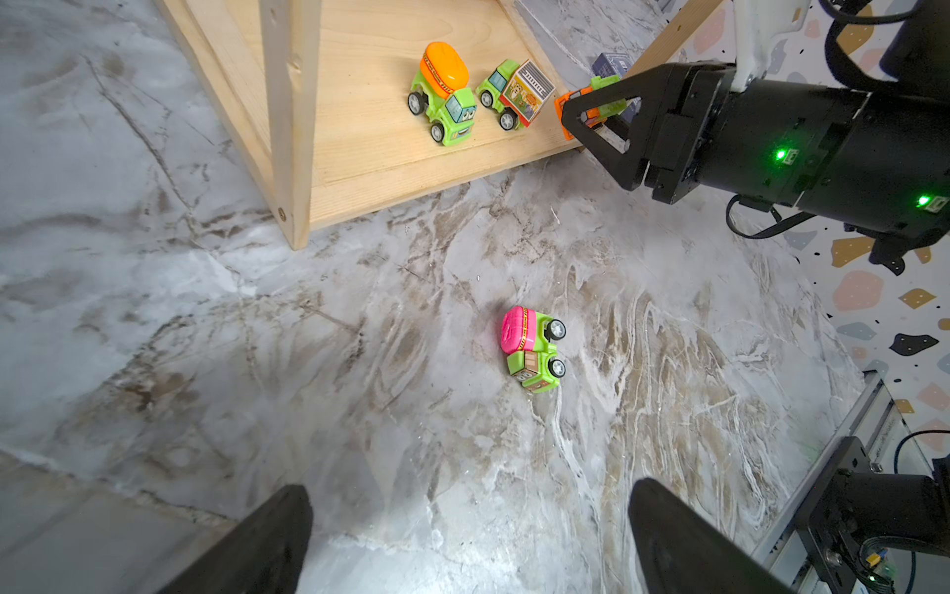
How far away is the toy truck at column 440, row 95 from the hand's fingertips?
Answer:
21.5 centimetres.
